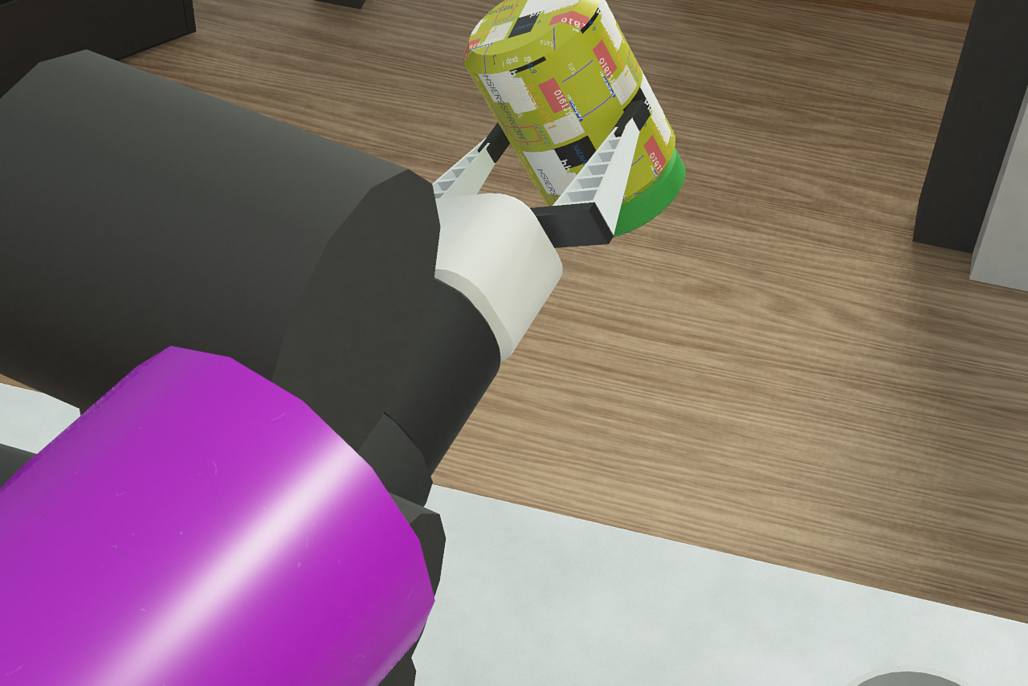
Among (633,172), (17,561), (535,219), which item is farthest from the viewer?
(633,172)

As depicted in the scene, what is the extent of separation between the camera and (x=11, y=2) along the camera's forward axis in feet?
7.294

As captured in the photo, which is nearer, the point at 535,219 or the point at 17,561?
the point at 17,561

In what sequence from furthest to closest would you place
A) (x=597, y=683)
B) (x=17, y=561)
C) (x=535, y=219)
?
1. (x=597, y=683)
2. (x=535, y=219)
3. (x=17, y=561)

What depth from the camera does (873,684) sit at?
774 millimetres

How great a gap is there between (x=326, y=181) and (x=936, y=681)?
429 mm

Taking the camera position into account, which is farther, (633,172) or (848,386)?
(848,386)

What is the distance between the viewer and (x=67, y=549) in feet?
0.957

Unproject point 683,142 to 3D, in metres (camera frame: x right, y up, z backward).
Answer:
(0.226, 0.268, -2.328)

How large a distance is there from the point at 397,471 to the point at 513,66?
20.5 centimetres

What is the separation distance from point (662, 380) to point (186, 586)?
1.770 meters

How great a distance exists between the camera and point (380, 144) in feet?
7.563

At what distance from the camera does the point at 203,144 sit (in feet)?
1.586

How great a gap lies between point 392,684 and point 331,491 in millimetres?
377

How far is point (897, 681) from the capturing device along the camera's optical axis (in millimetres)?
777

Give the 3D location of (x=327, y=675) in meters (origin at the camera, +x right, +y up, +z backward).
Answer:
(-0.033, -0.059, -0.310)

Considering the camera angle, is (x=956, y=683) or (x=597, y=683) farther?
(x=597, y=683)

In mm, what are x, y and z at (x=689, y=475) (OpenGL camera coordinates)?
(197, -148, -1955)

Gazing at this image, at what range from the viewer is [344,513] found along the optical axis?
31.1 centimetres

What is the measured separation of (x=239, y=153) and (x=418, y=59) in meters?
1.974

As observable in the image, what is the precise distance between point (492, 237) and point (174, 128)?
9.71 inches

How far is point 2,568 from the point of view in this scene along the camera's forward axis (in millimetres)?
289

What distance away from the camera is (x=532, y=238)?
28.78 inches
